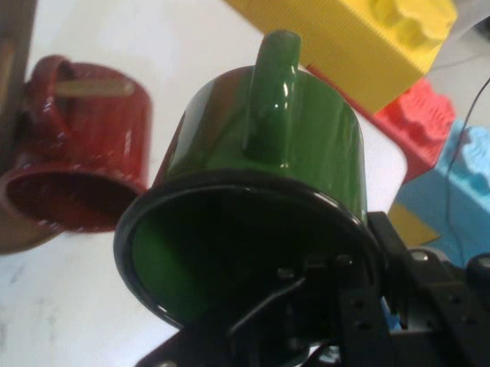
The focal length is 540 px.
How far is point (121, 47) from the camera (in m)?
0.524
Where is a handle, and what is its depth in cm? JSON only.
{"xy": [270, 108], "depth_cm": 14.3}
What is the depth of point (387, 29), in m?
0.867
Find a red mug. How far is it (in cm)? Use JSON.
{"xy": [81, 158], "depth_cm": 32.3}
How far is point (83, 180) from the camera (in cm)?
41.2
